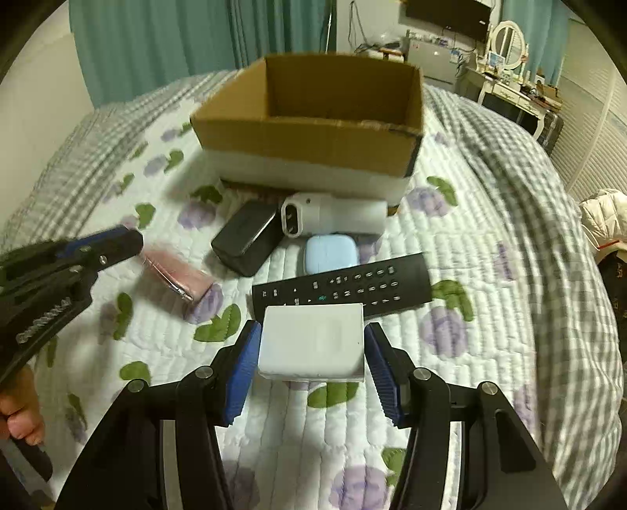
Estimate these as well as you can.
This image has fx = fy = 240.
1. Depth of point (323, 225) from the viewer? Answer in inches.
Looks like 8.7in.
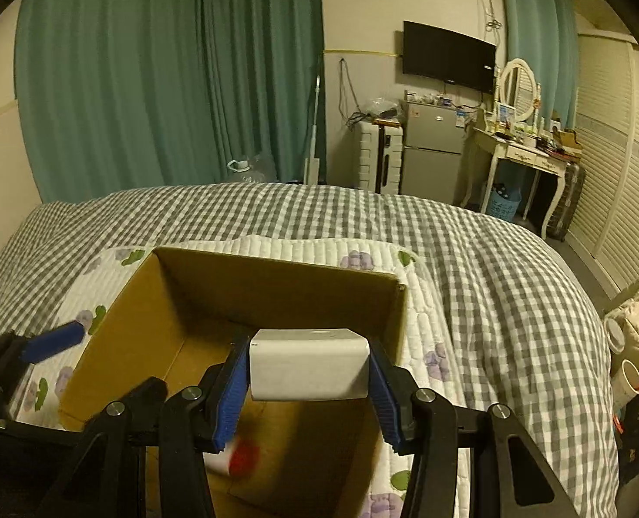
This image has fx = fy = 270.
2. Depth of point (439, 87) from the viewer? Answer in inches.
Looks like 61.1in.
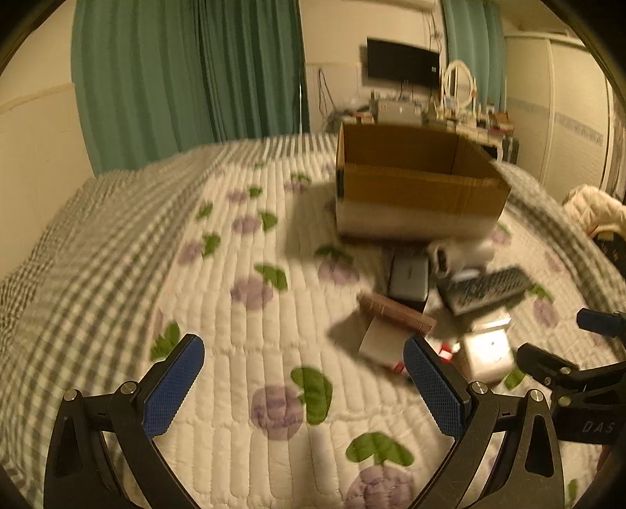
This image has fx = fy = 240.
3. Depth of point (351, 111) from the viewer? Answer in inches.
Looks like 63.6in.
